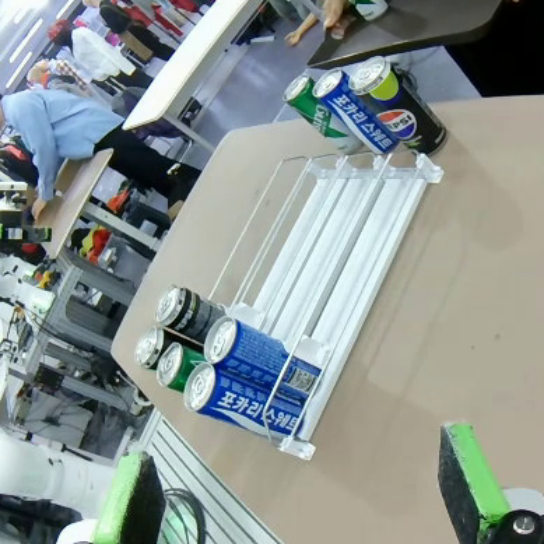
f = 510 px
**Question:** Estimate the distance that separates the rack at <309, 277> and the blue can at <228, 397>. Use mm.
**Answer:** 237

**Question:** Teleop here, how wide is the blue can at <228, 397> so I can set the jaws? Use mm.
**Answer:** 48

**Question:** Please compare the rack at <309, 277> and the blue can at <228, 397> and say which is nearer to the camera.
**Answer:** blue can

